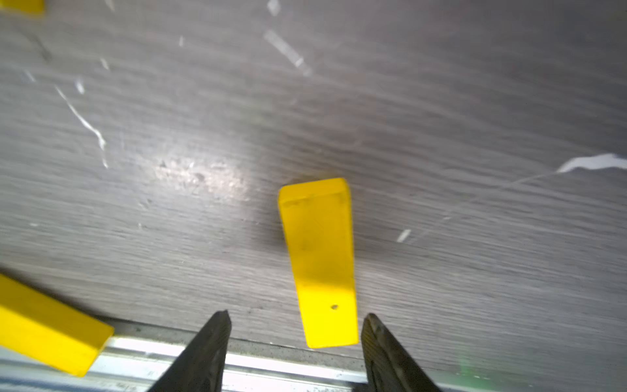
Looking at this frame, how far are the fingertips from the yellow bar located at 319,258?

26 mm

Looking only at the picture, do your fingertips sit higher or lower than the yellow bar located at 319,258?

lower

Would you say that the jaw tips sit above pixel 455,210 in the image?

no

